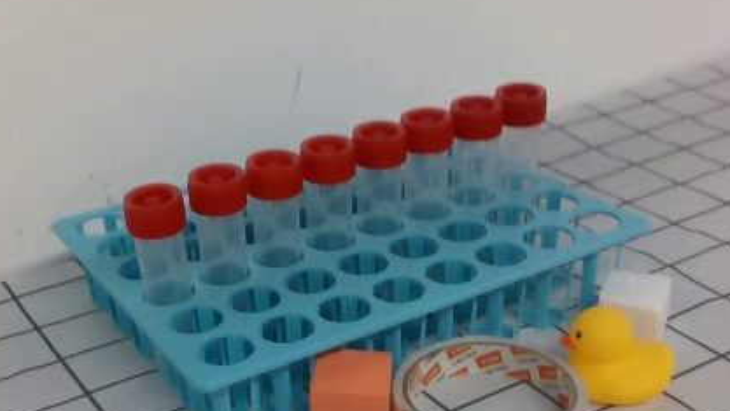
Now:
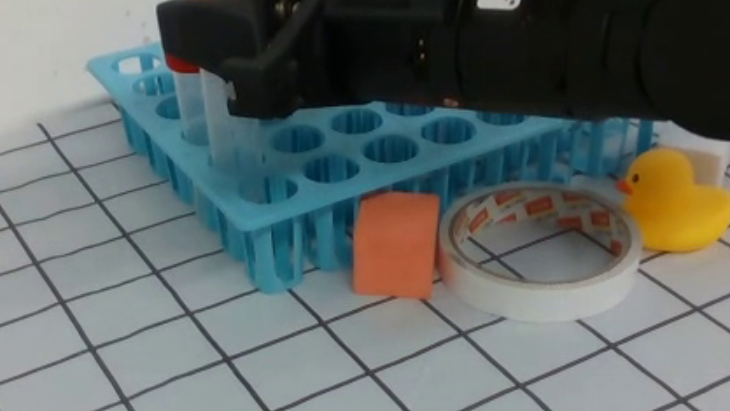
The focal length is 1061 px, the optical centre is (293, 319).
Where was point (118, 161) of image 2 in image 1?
[81, 318]
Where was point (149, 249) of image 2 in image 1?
[111, 407]
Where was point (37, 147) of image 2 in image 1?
[1, 306]
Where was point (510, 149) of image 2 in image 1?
[459, 305]
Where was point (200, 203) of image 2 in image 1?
[161, 361]
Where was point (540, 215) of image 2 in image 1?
[490, 369]
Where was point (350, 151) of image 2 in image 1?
[306, 310]
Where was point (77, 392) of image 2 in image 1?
out of view
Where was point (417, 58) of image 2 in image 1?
moved
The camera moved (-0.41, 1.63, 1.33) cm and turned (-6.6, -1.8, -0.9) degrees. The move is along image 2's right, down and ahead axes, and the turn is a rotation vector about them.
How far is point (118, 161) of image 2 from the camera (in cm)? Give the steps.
Match in image 1: (81, 318)
Lens distortion: small
With the camera's turn undone = (81, 318) rotated by (6.6, 1.8, 0.9) degrees = (115, 192)
Shift in y = 192 − 161 = 31 px
Pixels from centre = 192 − 319 = -127 px
Depth = (focal length × move down − pixels from centre × move ahead) / shift = (1061 × 1.63 − (-127) × 1.33) / 31 = (1729.43 − (-168.91)) / 31 = 1898.34 / 31 = 61.2 cm
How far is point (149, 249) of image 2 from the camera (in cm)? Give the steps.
Match in image 1: (111, 407)
Lens distortion: small
With the camera's turn undone = (111, 407) rotated by (6.6, 1.8, 0.9) degrees = (145, 282)
Shift in y = 282 − 249 = 33 px
Pixels from centre = 282 − 319 = -37 px
Depth = (focal length × move down − pixels from centre × move ahead) / shift = (1061 × 1.63 − (-37) × 1.33) / 33 = (1729.43 − (-49.21)) / 33 = 1778.64 / 33 = 53.9 cm
